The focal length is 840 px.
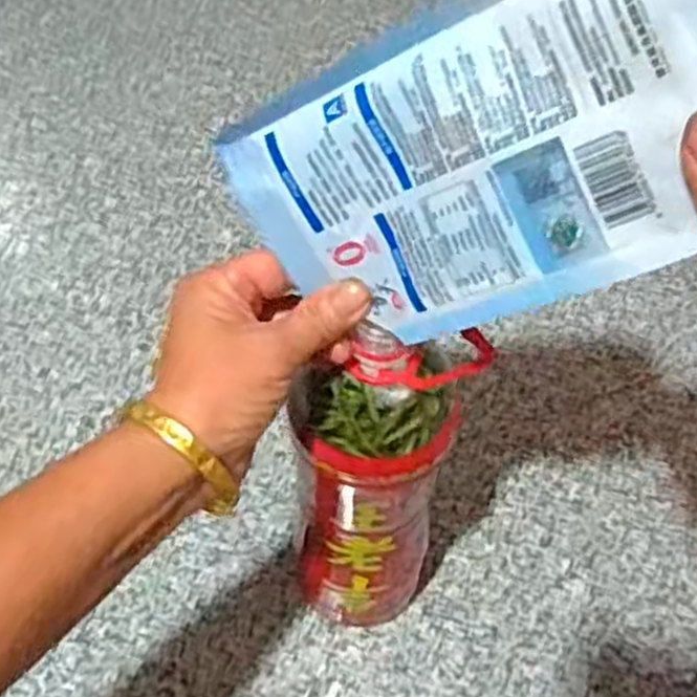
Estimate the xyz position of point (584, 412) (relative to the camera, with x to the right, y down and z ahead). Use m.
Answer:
(0.203, 0.054, 0.712)

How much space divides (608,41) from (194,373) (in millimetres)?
196

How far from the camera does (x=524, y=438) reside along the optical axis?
0.697 meters

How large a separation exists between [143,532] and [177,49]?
795mm

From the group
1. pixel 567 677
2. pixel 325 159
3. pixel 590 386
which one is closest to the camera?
pixel 325 159

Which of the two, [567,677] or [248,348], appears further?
[567,677]

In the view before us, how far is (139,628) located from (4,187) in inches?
18.72

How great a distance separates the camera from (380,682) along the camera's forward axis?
58.8 centimetres

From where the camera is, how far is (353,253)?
14.10 inches

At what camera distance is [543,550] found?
25.28 inches

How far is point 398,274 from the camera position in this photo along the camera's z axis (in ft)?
1.148

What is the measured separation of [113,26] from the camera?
101.9 centimetres

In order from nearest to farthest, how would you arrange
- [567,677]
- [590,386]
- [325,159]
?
[325,159]
[567,677]
[590,386]

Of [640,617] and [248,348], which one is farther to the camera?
[640,617]

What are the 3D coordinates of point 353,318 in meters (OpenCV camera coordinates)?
(0.003, -0.014, 0.364)

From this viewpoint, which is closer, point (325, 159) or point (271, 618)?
point (325, 159)

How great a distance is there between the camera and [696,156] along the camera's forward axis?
0.857ft

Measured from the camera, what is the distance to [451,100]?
303 millimetres

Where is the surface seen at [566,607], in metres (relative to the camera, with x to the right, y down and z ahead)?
(0.162, 0.190, 0.618)

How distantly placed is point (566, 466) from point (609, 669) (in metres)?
0.157

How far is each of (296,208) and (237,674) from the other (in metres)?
0.371

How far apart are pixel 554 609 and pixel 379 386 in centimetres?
31.6

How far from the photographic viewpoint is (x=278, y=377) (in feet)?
1.127
